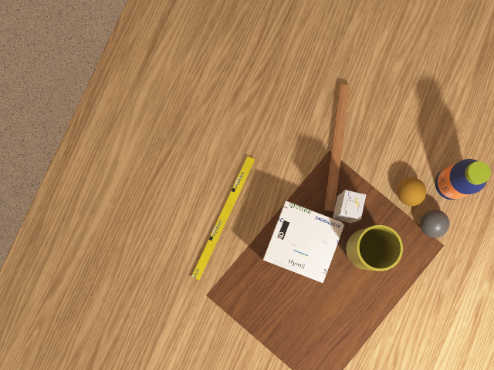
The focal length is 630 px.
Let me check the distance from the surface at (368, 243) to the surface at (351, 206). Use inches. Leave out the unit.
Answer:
4.3
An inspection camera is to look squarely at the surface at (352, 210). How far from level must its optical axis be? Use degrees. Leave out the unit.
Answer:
90
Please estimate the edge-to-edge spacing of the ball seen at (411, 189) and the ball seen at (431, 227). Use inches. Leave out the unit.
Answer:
0.6
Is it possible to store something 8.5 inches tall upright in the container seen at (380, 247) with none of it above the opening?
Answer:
no
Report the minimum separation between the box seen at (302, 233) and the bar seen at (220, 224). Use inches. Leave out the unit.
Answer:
2.7
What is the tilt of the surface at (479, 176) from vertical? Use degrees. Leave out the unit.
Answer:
90
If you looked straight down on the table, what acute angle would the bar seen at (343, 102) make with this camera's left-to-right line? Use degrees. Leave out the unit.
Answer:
82
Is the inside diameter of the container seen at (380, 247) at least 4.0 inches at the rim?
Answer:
no
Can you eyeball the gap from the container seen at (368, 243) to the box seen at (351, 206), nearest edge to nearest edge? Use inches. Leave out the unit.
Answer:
0.6
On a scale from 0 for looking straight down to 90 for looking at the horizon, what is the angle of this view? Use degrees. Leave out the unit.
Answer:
7
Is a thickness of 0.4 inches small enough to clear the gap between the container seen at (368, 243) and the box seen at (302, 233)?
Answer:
yes
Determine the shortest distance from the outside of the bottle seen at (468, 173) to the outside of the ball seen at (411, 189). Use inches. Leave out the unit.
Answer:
0.8
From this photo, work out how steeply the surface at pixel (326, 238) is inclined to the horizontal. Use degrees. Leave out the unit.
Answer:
0
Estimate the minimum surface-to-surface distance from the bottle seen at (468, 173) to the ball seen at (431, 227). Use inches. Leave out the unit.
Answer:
1.0
